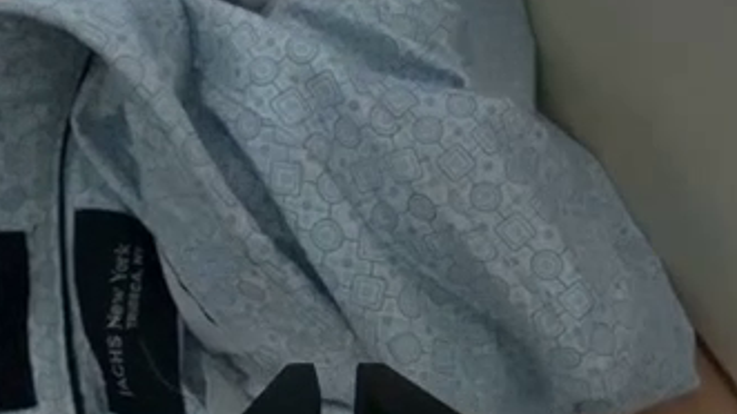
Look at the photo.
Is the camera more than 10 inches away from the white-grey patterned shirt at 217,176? No.
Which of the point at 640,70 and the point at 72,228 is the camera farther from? The point at 640,70.
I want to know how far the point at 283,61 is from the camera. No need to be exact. ~7 inches.
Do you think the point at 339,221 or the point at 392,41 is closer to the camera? The point at 339,221.
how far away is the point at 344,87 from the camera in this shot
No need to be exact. ~7 inches.
